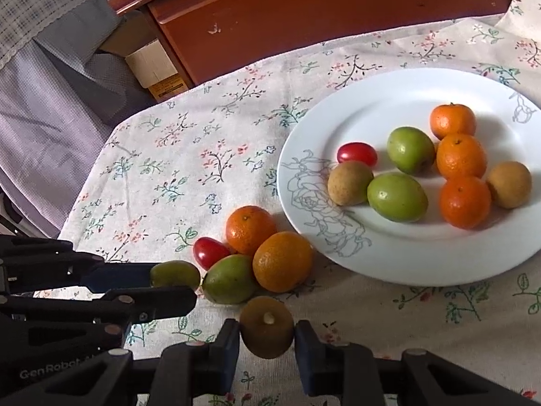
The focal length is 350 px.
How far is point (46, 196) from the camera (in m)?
0.588
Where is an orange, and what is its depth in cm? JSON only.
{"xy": [464, 197], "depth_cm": 16.0}
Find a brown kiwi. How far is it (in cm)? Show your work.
Location: (265, 320)
Opposite edges: (266, 296), (266, 358)
Apparent size = 358 - 296 = 62 px
Physical size ~ 2.6 cm
Depth = focal length * physical size / apparent size = 350 * 2.6 / 62 = 14.7 cm
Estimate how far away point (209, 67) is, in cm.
38.5
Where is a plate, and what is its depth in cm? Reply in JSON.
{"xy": [425, 252], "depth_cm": 17.2}
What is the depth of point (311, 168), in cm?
24.0
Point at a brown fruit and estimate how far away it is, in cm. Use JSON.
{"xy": [509, 180], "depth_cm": 15.4}
